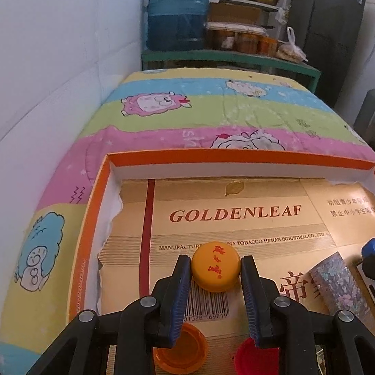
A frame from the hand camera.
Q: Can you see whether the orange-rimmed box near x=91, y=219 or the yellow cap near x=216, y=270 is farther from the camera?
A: The orange-rimmed box
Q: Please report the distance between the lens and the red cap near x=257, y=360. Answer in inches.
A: 3 in
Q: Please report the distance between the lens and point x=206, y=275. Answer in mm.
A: 109 mm
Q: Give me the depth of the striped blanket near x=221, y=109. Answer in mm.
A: 313 mm
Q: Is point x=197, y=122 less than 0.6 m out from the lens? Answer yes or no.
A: Yes
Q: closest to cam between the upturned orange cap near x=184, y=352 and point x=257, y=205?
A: The upturned orange cap near x=184, y=352
